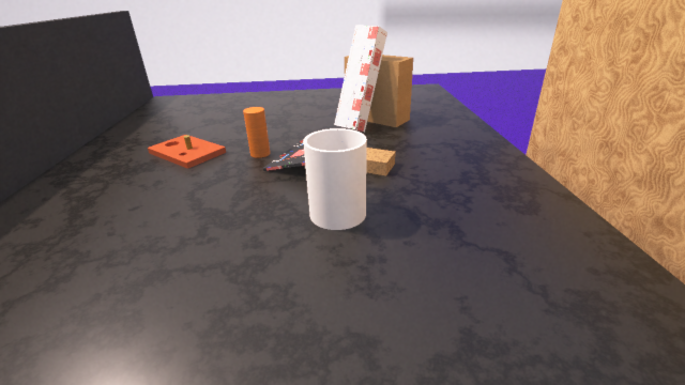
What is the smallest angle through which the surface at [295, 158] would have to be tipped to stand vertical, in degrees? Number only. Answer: 74
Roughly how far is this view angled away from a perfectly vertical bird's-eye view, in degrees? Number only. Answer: 60
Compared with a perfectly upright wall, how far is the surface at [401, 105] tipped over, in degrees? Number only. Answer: 0
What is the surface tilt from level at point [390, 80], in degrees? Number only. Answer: 90
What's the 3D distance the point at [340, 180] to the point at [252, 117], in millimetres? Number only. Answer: 236
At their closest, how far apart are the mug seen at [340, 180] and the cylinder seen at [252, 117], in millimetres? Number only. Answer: 164
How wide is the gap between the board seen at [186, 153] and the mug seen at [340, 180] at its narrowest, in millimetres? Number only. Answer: 227
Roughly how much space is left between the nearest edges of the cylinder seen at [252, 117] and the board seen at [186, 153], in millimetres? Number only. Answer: 43
